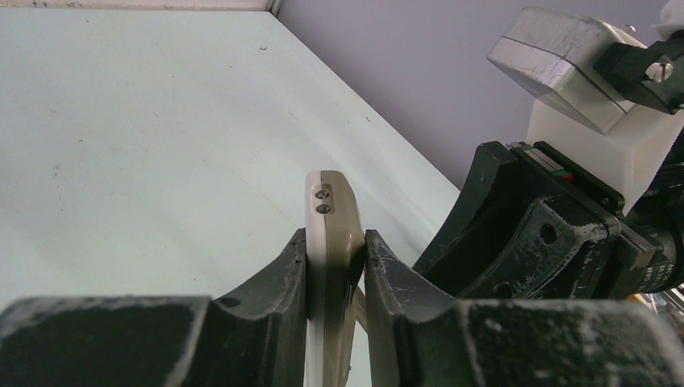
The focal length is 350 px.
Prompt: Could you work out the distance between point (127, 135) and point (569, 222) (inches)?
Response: 19.3 in

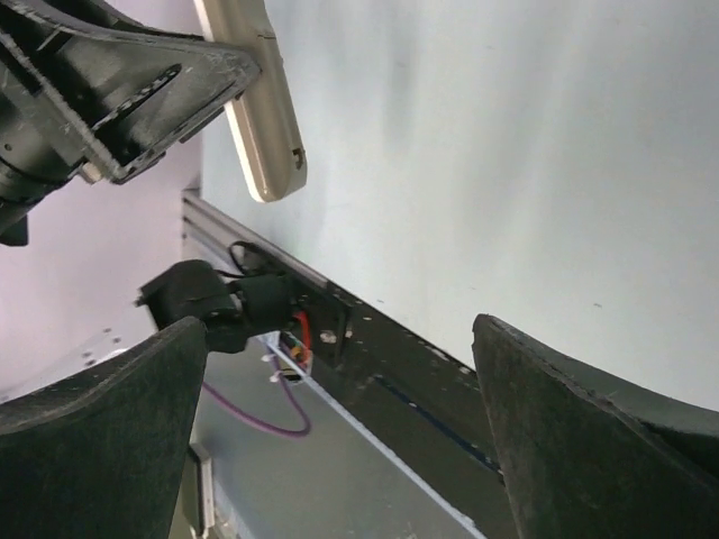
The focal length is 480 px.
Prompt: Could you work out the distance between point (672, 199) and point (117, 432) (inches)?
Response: 10.6 in

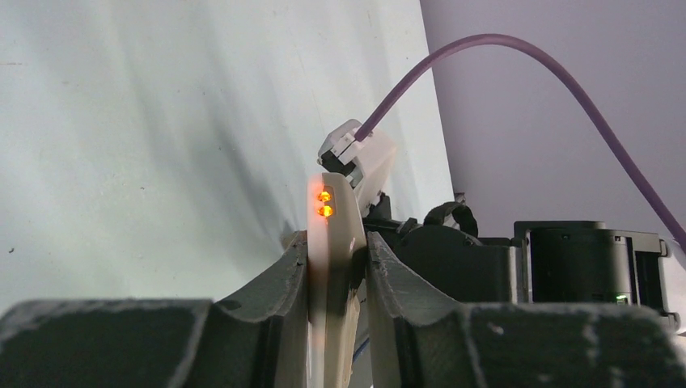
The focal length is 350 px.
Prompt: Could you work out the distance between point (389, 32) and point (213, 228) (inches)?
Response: 19.0 in

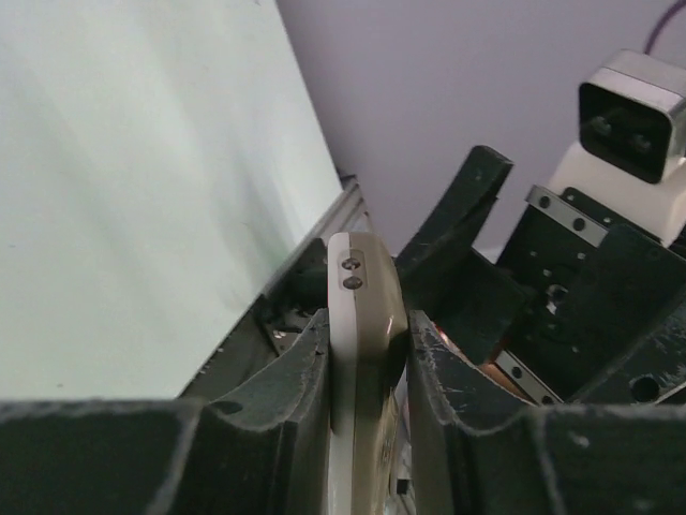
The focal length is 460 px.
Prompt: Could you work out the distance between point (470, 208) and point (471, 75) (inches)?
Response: 22.4 in

